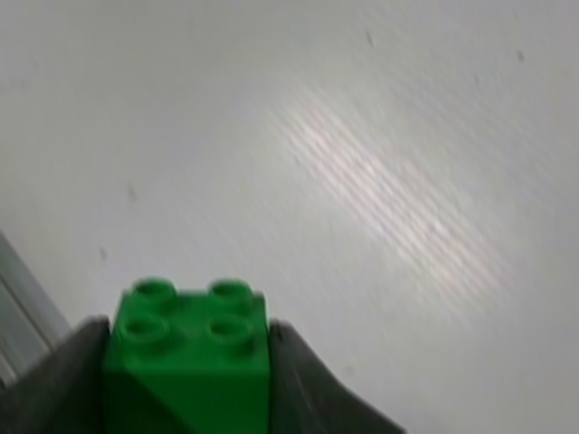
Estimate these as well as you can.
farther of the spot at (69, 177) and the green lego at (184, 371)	the spot at (69, 177)
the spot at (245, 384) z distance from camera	12.2cm
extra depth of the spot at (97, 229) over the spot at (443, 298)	6.4cm
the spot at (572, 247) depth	34.5cm
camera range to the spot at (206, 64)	42.0cm
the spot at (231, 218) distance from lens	39.7cm
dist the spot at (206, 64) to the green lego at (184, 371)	32.2cm
